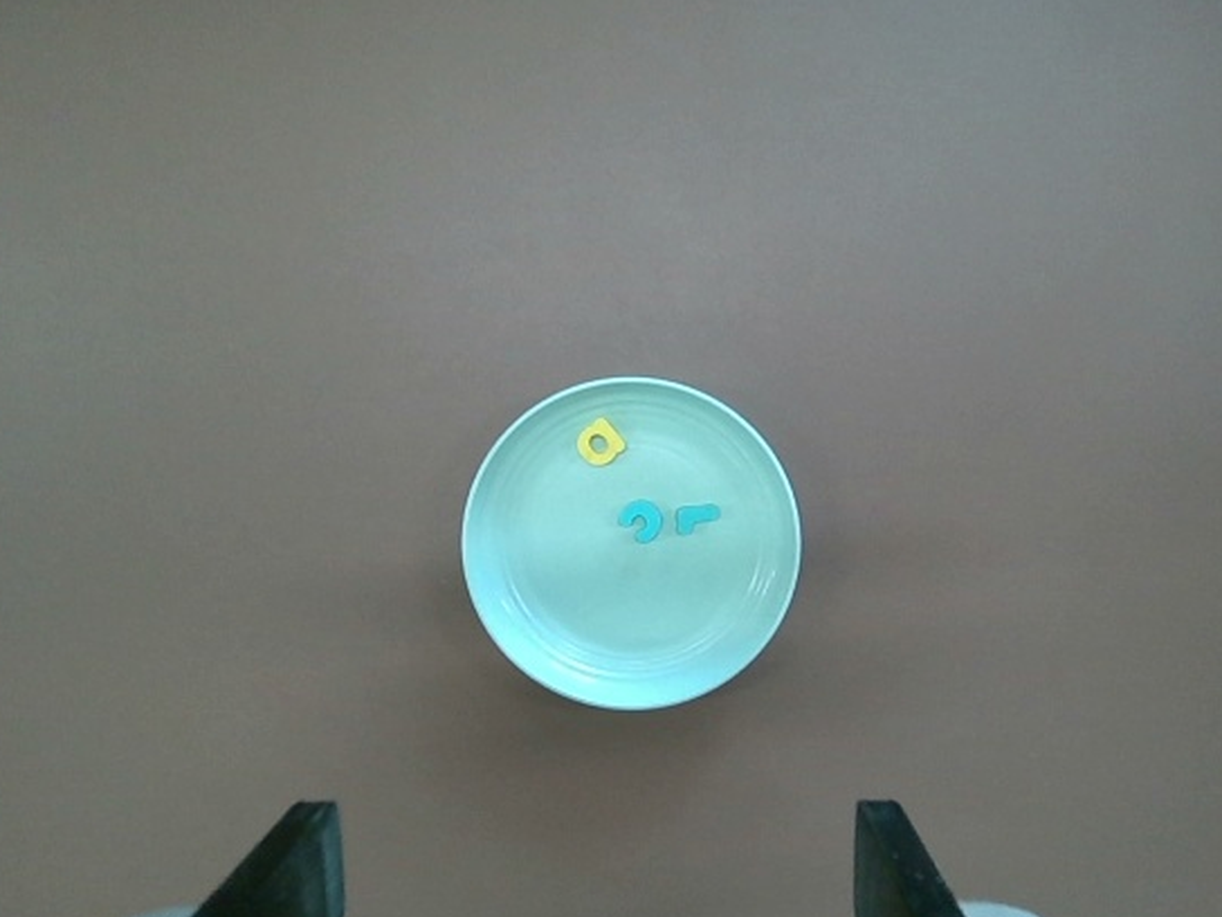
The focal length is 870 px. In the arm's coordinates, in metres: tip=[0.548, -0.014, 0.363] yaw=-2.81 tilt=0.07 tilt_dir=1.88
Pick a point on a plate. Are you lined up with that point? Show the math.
Plate: at (632, 515)
Going straight down, the gripper lands at: (640, 501)
Error right in the picture ≈ -0.005 m
Error up in the picture ≈ -0.008 m
Picture right, in the arm's axes = (cos(yaw), sin(yaw)) = (cos(-2.81), sin(-2.81)) = (-0.946, -0.326)
Picture up, in the arm's axes = (-sin(yaw), cos(yaw)) = (0.326, -0.946)
Move = error right × picture right + error up × picture up = -0.005 × (-0.946, -0.326) + (-0.008) × (0.326, -0.946) = (0.002, 0.009) m
New position = tip + move = (0.548, -0.014) + (0.002, 0.009) = (0.550, -0.005) m
Distance to move = √(0.002² + 0.009²) = 0.009 m
Lined up (within 0.02 m)? 0.009 < 0.02, so yes
